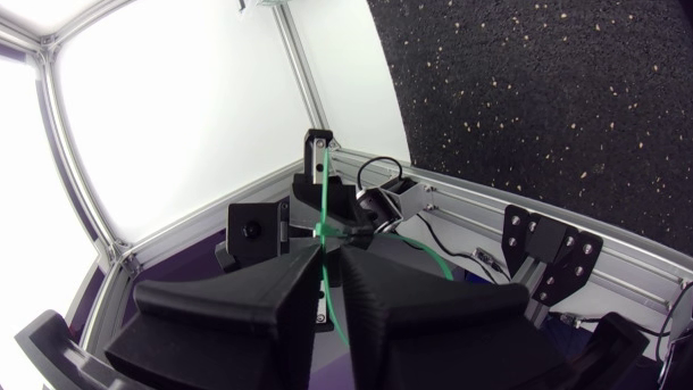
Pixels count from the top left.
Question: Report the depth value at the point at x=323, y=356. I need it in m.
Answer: About 1.160 metres from the camera.

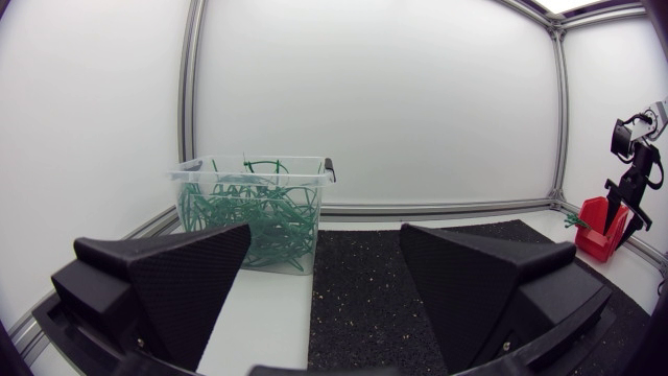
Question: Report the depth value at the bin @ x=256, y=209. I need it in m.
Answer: About 0.332 metres from the camera.

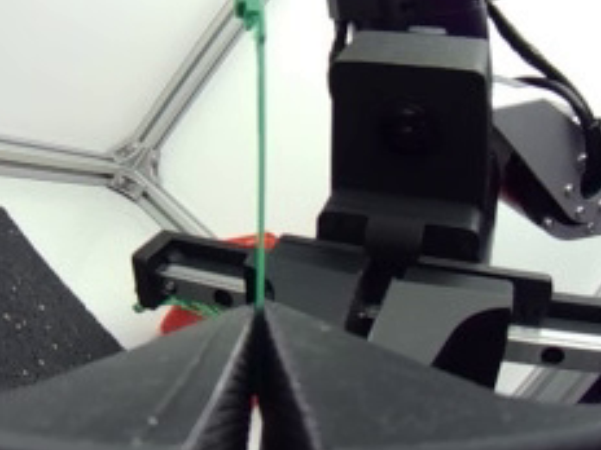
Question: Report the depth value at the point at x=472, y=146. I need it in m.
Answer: About 0.153 metres from the camera.

